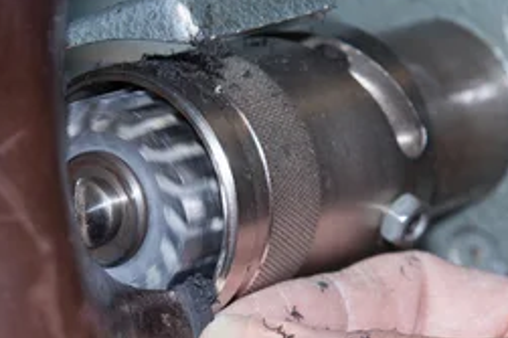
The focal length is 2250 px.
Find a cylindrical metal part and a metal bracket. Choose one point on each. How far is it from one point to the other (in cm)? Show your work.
Cylindrical metal part: at (280, 150), depth: about 37.7 cm
Metal bracket: at (215, 5), depth: about 38.5 cm
Offset across the image: about 2.8 cm
Depth offset = 38.5 - 37.7 = 0.8 cm
Straight-line distance = sqrt(offset across the image^2 + depth offset^2) = sqrt(2.8^2 + 0.8^2) = 2.9 cm
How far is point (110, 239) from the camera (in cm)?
36.8
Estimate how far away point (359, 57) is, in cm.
41.1
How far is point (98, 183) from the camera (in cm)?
36.4
